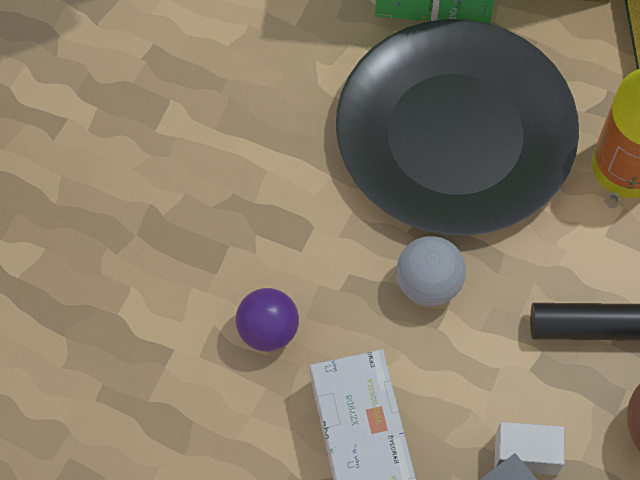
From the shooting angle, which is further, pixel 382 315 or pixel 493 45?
pixel 493 45

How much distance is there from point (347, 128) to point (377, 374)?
0.628 feet

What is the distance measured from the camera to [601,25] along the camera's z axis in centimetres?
100.7

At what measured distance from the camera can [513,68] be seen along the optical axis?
3.217 feet

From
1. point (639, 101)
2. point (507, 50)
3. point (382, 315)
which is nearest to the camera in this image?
point (639, 101)

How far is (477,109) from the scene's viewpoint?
0.977 meters

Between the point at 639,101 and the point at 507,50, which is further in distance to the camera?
the point at 507,50

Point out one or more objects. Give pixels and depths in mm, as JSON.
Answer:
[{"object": "ball", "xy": [431, 271], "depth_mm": 884}]

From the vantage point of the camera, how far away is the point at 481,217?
93.2cm

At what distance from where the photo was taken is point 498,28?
3.232ft

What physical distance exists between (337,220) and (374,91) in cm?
10.2

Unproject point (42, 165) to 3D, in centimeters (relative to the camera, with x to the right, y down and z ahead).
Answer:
(-20.1, -5.4, 97.0)

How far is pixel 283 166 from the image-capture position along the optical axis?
96.6cm

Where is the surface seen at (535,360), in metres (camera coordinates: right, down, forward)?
(0.146, 0.082, 0.907)

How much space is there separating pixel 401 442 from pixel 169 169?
268 millimetres

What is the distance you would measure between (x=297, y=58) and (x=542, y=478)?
1.168 feet

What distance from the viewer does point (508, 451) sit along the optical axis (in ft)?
2.794

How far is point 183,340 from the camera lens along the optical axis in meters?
0.917
